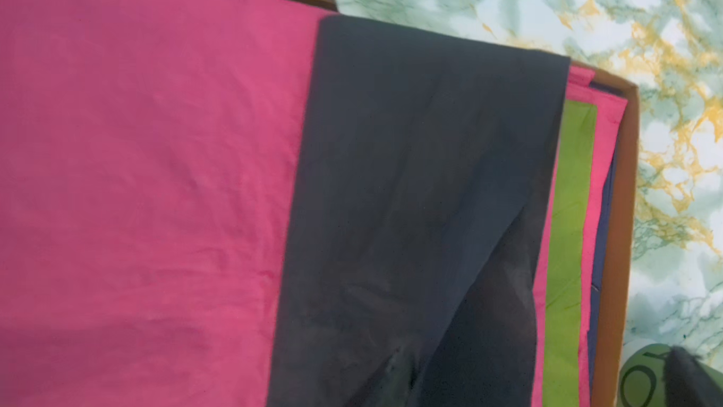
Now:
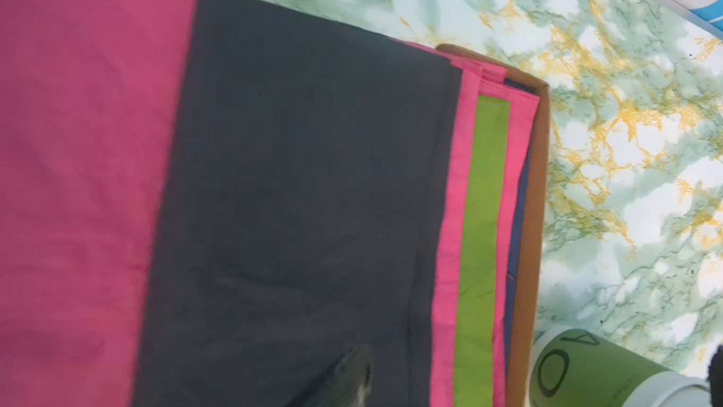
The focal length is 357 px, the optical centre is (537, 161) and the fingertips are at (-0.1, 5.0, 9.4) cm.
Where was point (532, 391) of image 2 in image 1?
out of view
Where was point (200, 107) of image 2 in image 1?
[317, 124]
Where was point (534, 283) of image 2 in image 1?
[622, 297]
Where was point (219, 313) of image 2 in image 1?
[345, 319]
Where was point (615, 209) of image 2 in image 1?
[700, 216]
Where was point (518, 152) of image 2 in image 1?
[603, 158]
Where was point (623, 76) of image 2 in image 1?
[709, 71]
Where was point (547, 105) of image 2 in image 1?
[637, 107]
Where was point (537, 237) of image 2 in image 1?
[626, 249]
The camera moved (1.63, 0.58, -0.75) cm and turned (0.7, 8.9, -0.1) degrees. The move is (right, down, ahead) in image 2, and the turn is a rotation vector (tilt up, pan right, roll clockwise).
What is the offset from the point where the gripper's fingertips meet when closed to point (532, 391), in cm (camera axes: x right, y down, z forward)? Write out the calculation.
Match in image 1: out of view, so can't triangulate
Depth ≈ 23.1 cm
Right of the camera ≈ -0.4 cm
Down from the camera ≈ 14.0 cm
Offset = (right, down, depth) − fingertips = (-0.4, 14.0, 23.1) − (-0.1, 5.0, 9.4) = (-0.3, 9.0, 13.7) cm
Would the fingertips close on that exact spot? no
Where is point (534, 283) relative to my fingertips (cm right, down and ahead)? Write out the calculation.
Match in image 1: (622, 297)
Lens distortion: small
With the camera's turn undone = (622, 297) rotated by (-0.7, -8.9, 0.1) degrees = (565, 299)
Parallax in x = 565 − 534 = 31 px
Pixels from centre = 565 − 537 = 28 px
Depth = (focal length × move right − pixels from centre × move ahead) ÷ parallax = (357 × 1.63 − 28 × (-0.75)) ÷ 31 = (581.91 − (-21)) ÷ 31 = 602.91 ÷ 31 = 19.4 cm
Right of the camera ≈ -0.2 cm
Down from the camera ≈ 6.2 cm
Offset = (right, down, depth) − fingertips = (-0.2, 6.2, 19.4) − (-0.1, 5.0, 9.4) = (-0.1, 1.2, 10.0) cm
Would the fingertips close on that exact spot? no
